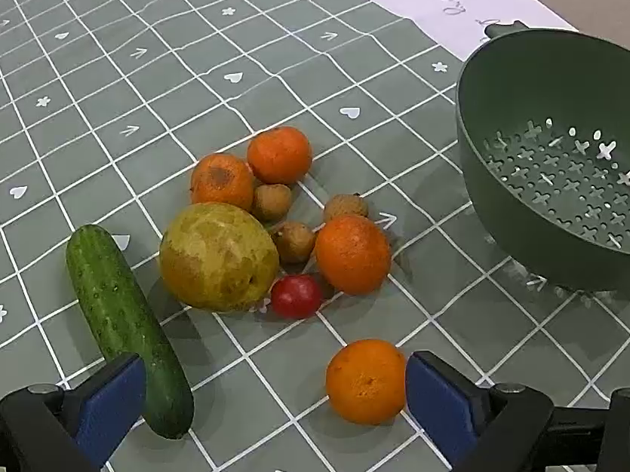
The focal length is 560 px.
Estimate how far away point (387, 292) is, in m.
0.333
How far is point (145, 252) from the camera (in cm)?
36.3
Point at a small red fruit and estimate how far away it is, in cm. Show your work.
Pixel: (294, 295)
Edge pixels: (270, 296), (322, 296)
Size in the image = 322 - 270 = 52 px
Real size ≈ 3.0 cm
Distance from the camera = focal length × real size / size in the image = 560 × 3.0 / 52 = 32.3 cm
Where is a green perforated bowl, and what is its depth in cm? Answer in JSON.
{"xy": [600, 176], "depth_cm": 37.5}
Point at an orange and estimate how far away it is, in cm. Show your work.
Pixel: (366, 376)
Edge pixels: (365, 339), (365, 424)
Size in the image = 424 - 339 = 85 px
Real size ≈ 4.3 cm
Distance from the camera = focal length × real size / size in the image = 560 × 4.3 / 85 = 28.3 cm
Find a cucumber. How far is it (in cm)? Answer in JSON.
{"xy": [122, 322], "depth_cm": 29.6}
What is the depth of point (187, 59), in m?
0.484
